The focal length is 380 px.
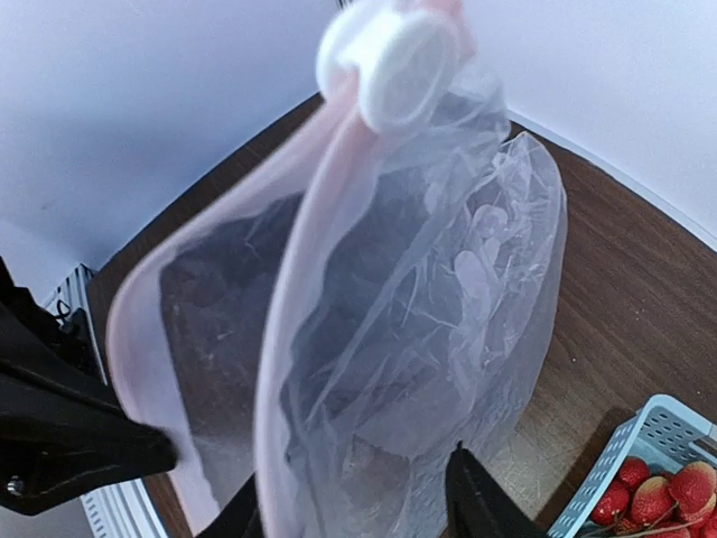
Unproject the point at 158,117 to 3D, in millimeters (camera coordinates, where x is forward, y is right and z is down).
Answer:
(547, -349, -254)

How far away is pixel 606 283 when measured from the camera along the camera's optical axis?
0.35 meters

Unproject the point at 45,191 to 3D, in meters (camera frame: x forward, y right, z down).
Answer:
(0.479, -0.542, -0.129)

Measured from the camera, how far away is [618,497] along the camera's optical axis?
211 millimetres

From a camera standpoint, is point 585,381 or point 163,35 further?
point 163,35

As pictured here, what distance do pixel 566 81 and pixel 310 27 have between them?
1.569 feet

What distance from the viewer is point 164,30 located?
46.4 cm

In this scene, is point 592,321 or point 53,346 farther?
point 53,346

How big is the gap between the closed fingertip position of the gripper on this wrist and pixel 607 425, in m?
0.31

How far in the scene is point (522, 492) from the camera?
0.28 metres

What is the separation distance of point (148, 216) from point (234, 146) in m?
0.21

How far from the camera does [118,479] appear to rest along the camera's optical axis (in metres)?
0.08

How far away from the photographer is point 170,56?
49.8 cm

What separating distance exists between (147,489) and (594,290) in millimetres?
562

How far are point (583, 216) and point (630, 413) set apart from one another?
231 mm

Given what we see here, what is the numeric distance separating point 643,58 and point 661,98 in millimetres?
49

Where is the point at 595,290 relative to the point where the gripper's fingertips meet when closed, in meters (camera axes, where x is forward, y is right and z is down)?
(0.260, 0.243, -0.029)

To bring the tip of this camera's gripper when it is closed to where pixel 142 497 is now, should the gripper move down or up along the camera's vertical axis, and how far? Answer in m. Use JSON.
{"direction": "down", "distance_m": 0.225}

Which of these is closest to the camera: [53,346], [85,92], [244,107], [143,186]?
[53,346]

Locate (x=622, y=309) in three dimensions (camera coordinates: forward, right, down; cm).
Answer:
(33.3, 27.0, 4.5)

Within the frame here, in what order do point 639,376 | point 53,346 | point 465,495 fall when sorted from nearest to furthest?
point 465,495
point 639,376
point 53,346

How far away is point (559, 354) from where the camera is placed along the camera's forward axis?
332 millimetres

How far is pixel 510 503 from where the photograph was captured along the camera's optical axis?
62 millimetres

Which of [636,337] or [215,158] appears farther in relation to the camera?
[215,158]

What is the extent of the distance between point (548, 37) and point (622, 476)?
0.48 metres

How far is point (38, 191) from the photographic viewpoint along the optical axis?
471 mm

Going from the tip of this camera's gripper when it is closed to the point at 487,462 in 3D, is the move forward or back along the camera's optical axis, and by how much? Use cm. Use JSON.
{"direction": "forward", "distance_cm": 20.4}
